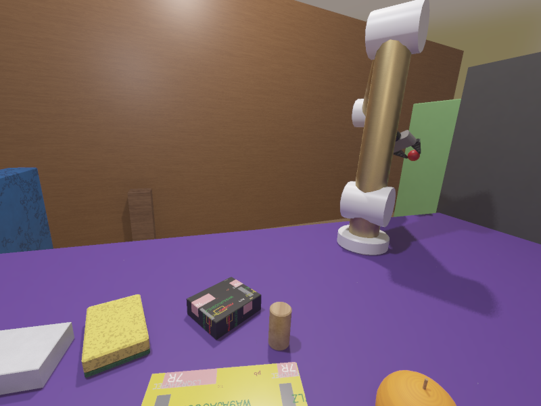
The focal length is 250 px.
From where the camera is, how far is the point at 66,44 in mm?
1981

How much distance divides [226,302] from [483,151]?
94.9 centimetres

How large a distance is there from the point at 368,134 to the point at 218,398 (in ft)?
1.815

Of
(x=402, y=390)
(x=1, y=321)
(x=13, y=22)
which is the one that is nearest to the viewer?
(x=402, y=390)

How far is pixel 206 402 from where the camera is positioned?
24.5 cm

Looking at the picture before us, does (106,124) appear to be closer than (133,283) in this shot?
No

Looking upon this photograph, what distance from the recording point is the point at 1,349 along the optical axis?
0.920ft

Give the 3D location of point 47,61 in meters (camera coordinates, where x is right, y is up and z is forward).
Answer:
(-1.729, 1.099, 1.960)

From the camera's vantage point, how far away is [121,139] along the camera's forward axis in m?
2.295

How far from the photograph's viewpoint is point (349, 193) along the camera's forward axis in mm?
611

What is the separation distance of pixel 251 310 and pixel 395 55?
0.571 meters

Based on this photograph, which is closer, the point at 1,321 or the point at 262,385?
the point at 262,385

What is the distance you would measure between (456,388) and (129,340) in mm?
382

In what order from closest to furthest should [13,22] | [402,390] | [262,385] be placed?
[402,390]
[262,385]
[13,22]

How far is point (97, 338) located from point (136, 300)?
0.074 metres

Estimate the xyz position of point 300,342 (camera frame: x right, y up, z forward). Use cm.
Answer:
(4.1, -18.7, 34.0)

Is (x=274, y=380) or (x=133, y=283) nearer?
(x=274, y=380)

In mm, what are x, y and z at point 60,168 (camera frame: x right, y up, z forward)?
(-1798, 292, 2162)

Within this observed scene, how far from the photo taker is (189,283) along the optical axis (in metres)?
0.460

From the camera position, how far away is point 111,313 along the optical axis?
0.344 meters

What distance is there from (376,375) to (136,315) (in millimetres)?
313

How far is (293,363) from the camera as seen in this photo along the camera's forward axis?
0.291m

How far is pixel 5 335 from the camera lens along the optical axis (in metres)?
0.298
